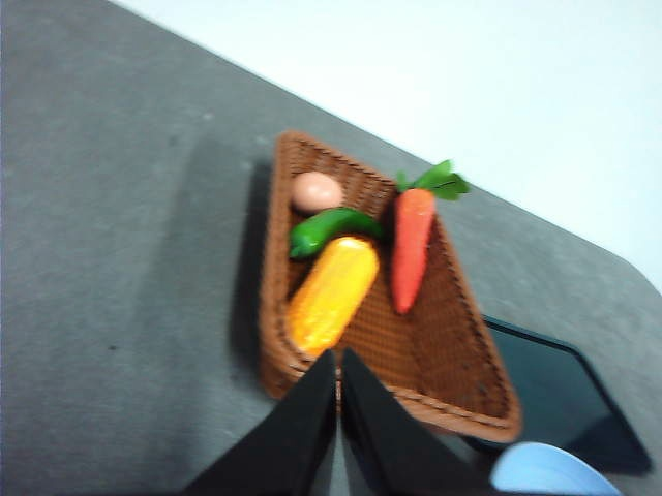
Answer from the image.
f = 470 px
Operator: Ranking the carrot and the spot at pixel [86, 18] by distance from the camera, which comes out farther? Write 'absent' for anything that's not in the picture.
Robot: the spot at pixel [86, 18]
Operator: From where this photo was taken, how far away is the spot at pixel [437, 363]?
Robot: 0.383 m
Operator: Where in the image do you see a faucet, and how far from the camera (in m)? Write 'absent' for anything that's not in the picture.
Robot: absent
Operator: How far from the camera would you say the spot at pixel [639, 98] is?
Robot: 0.845 m
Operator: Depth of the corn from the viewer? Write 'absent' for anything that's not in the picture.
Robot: 0.326 m
